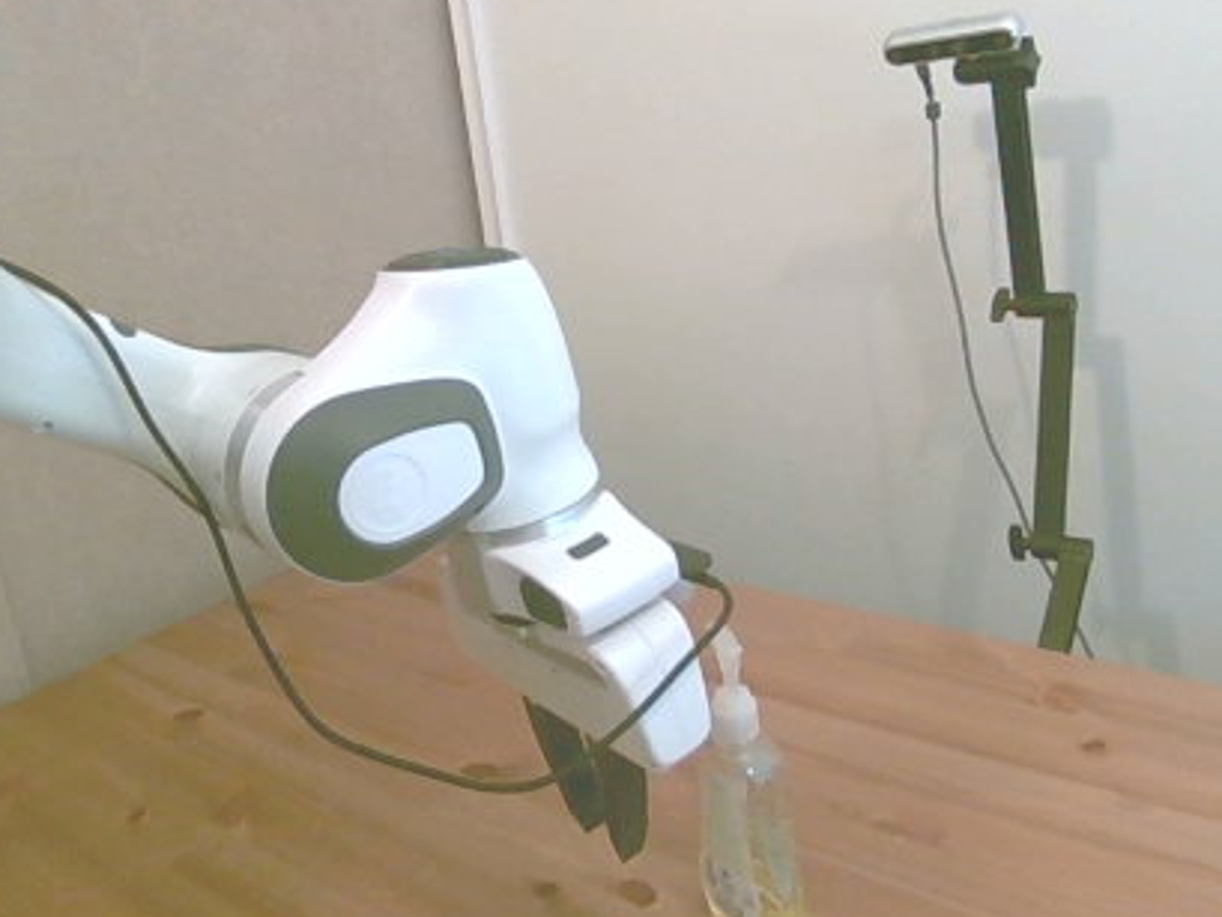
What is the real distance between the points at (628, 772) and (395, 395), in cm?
25.3
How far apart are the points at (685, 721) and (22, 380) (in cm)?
34.0
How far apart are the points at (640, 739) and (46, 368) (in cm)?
32.2
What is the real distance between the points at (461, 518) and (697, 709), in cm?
14.9
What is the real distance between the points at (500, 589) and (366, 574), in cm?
8.3
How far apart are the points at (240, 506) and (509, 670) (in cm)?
20.5
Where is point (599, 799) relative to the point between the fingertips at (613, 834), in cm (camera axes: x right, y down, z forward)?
-0.8, -1.4, 1.8
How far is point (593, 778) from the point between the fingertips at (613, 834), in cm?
3.3
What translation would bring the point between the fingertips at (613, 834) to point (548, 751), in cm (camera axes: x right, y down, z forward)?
-3.8, -4.7, 0.5
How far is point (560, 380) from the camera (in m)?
0.56
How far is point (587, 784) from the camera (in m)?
0.68
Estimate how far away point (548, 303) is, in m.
0.56
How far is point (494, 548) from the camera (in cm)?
57.0
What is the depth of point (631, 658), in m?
0.54
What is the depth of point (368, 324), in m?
0.53
